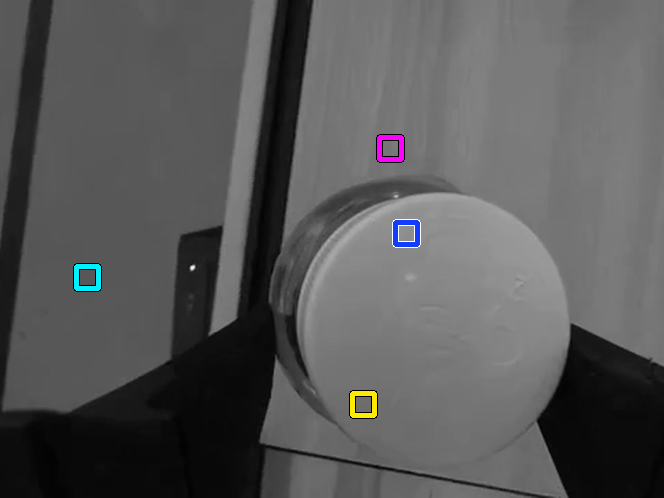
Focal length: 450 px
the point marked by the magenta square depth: 0.203 m
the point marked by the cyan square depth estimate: 1.258 m
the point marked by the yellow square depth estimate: 0.076 m
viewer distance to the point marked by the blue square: 0.076 m
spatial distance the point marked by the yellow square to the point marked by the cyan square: 1.358 m
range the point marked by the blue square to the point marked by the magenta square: 0.134 m
